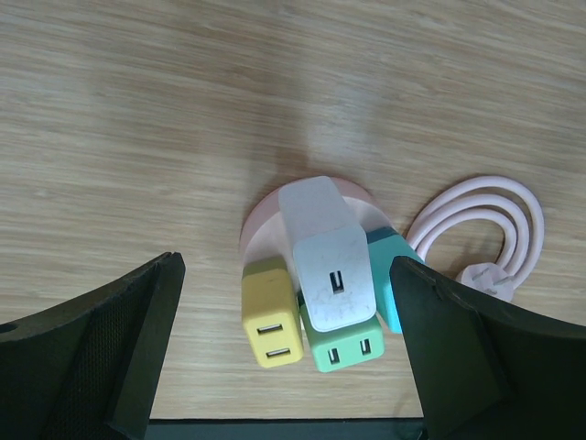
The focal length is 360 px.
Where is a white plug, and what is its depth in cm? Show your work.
Location: (489, 279)
Edge pixels: (466, 268), (514, 288)
Apparent size = sqrt((514 - 466)**2 + (288 - 268)**2) = 52 px
Physical size ~ 3.5 cm
Distance = focal length * physical size / apparent size = 360 * 3.5 / 52 = 24.2 cm
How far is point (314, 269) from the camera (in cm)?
15.2
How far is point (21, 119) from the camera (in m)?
0.183
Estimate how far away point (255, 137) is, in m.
0.205
